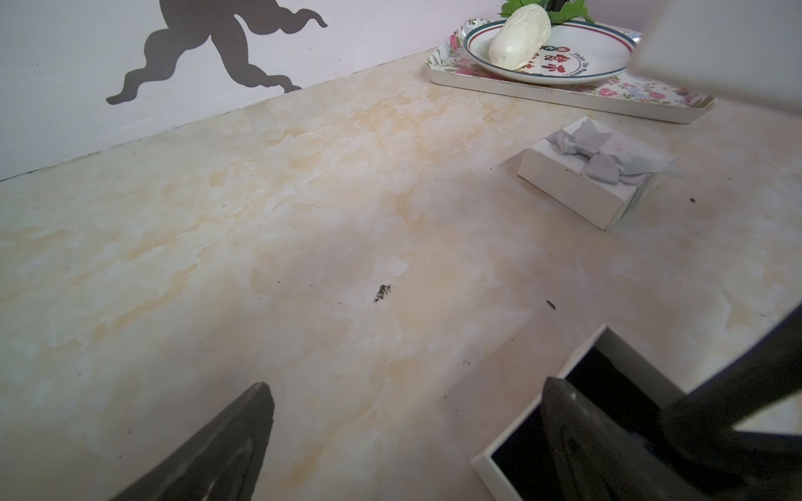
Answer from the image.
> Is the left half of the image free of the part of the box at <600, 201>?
yes
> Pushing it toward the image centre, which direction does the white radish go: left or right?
left
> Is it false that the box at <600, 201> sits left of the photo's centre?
yes
